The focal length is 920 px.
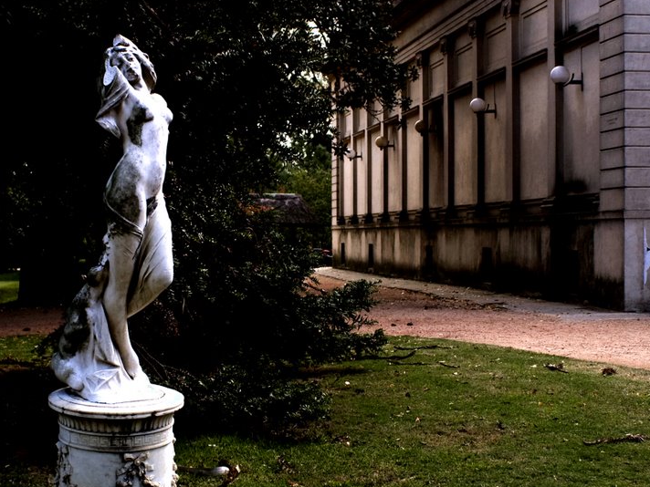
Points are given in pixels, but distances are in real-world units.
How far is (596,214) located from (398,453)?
1202 centimetres

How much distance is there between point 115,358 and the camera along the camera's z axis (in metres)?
4.82

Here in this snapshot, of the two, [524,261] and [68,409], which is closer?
[68,409]

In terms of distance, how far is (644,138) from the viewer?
55.5 ft

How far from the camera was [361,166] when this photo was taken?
1460 inches

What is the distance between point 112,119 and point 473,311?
46.4ft

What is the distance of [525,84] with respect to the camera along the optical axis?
73.3 ft

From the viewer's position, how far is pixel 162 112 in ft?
16.1

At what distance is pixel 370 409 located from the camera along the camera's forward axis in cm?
842

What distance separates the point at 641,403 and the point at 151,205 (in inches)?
218

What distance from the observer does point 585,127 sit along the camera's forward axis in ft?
62.3

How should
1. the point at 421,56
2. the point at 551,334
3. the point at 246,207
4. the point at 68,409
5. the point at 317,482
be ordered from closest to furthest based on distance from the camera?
the point at 68,409
the point at 317,482
the point at 246,207
the point at 551,334
the point at 421,56

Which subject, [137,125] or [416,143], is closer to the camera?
[137,125]

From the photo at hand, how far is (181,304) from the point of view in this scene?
8.29 meters

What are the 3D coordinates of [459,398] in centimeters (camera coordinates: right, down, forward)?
(129, 148, 878)

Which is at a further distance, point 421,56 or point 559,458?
point 421,56

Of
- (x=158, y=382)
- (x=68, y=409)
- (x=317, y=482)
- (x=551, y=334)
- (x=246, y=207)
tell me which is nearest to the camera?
(x=68, y=409)

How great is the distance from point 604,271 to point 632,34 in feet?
14.5

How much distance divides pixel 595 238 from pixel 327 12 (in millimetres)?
7194

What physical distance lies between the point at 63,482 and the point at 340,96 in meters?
12.3

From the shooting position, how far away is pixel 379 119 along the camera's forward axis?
111ft

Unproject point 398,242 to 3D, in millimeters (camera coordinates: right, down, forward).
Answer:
(2522, -44, 31651)

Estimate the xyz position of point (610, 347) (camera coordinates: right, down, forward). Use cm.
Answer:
(392, 142, 1254)
